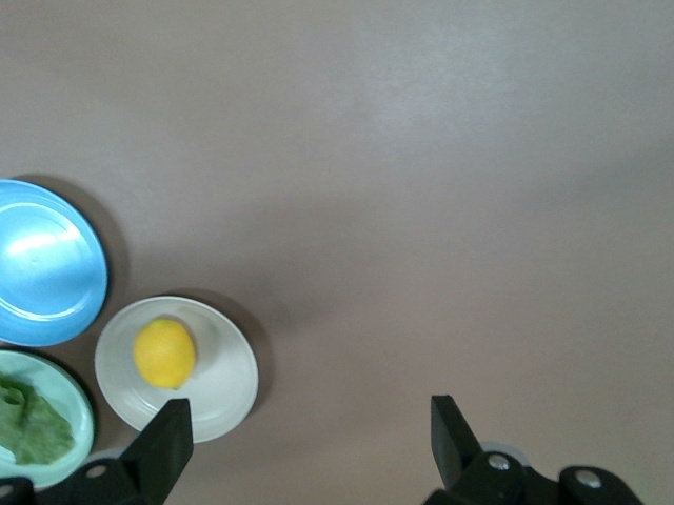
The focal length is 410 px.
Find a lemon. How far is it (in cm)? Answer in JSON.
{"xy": [164, 357], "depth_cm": 45.0}
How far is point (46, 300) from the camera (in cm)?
48.4
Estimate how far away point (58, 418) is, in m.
0.515
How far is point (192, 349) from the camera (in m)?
0.478
